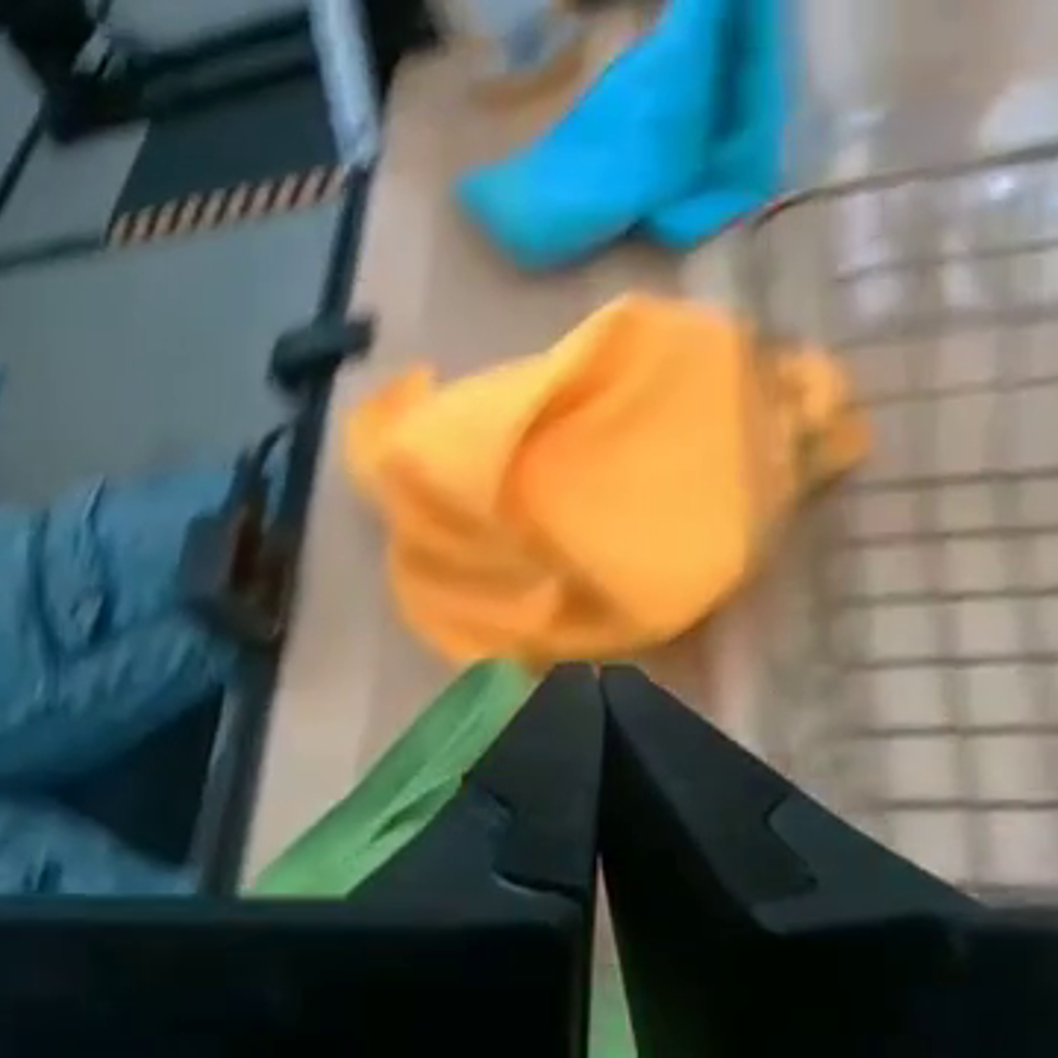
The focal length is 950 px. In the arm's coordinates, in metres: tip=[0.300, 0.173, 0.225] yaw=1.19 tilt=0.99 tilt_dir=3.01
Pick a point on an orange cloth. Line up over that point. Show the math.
Orange cloth: at (583, 480)
Spot straight below the gripper: (815, 984)
Gap right in the image ≈ -0.049 m
Gap up in the image ≈ 0.159 m
Image right, in the arm's axes = (cos(yaw), sin(yaw)) = (cos(1.19), sin(1.19)) = (0.372, 0.928)
Image up, in the arm's axes = (-sin(yaw), cos(yaw)) = (-0.928, 0.372)
Move = gap right * image right + gap up * image up = -0.049 * (0.372, 0.928) + 0.159 * (-0.928, 0.372) = (-0.166, 0.014) m
Target = tip + move = (0.300, 0.173) + (-0.166, 0.014) = (0.134, 0.187) m
Length of the move = sqrt((-0.166)^2 + 0.014^2) = 0.167 m
Lined up to begin with (within 0.02 m)? 0.167 >= 0.02, so no
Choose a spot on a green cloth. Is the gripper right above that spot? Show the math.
Green cloth: at (395, 803)
Spot straight below the gripper: (815, 984)
Gap right in the image ≈ -0.117 m
Gap up in the image ≈ 0.051 m
Image right, in the arm's axes = (cos(yaw), sin(yaw)) = (cos(1.19), sin(1.19)) = (0.372, 0.928)
Image up, in the arm's axes = (-sin(yaw), cos(yaw)) = (-0.928, 0.372)
Move = gap right * image right + gap up * image up = -0.117 * (0.372, 0.928) + 0.051 * (-0.928, 0.372) = (-0.091, -0.090) m
Target = tip + move = (0.300, 0.173) + (-0.091, -0.090) = (0.209, 0.083) m
Length of the move = sqrt((-0.091)^2 + (-0.090)^2) = 0.128 m
Lined up (within 0.02 m)? 0.128 >= 0.02, so no
